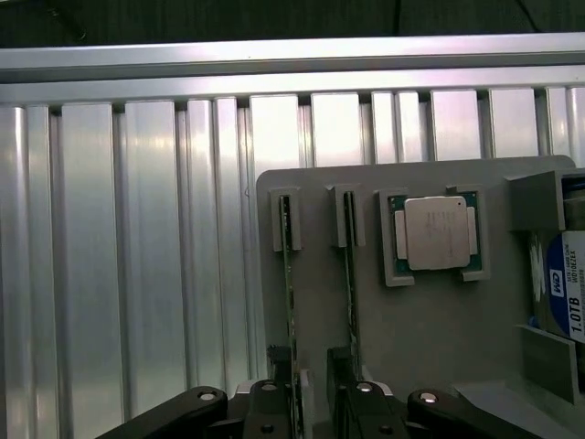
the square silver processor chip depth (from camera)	8.4 in
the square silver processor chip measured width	1.5 in
